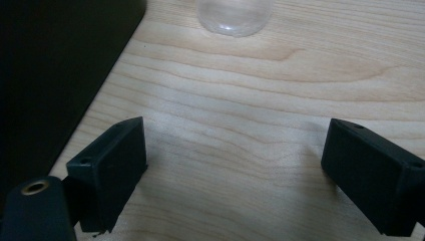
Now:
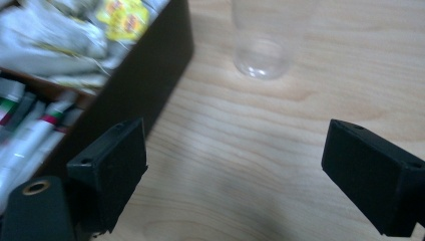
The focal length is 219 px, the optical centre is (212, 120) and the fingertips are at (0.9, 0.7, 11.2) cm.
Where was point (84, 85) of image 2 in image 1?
out of view
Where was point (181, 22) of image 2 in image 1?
out of view
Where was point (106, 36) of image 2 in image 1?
out of view
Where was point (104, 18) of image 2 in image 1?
out of view
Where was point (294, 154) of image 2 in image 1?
[279, 126]
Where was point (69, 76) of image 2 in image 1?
out of view
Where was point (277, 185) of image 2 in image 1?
[259, 169]
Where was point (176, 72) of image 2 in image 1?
[125, 36]
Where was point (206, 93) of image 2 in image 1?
[163, 58]
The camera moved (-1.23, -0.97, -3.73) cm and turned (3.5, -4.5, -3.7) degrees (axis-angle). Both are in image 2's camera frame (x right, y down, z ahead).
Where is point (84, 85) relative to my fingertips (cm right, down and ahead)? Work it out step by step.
Match in image 1: out of view, so can't triangulate
Depth by eye ≈ 12.2 cm
Right of the camera = (x − centre x) × depth ÷ focal length = (84 − 212) × 12.2 ÷ 219 = -7.1 cm
Down from the camera = (y − centre y) × depth ÷ focal length = (85 − 120) × 12.2 ÷ 219 = -1.9 cm
From the fingertips = (right, down, depth) − fingertips = (-7.1, -1.9, 12.2) − (0.9, 0.7, 11.2) = (-8.0, -2.6, 1.0) cm
If I closed now, would that point be between the fingertips? no
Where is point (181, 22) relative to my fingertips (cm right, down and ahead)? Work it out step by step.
Match in image 1: out of view, so can't triangulate
Depth by eye ≈ 15.4 cm
Right of the camera = (x − centre x) × depth ÷ focal length = (181 − 212) × 15.4 ÷ 219 = -2.2 cm
Down from the camera = (y − centre y) × depth ÷ focal length = (22 − 120) × 15.4 ÷ 219 = -6.9 cm
From the fingertips = (right, down, depth) − fingertips = (-2.2, -6.9, 15.4) − (0.9, 0.7, 11.2) = (-3.1, -7.6, 4.2) cm
If I closed now, would that point be between the fingertips? no
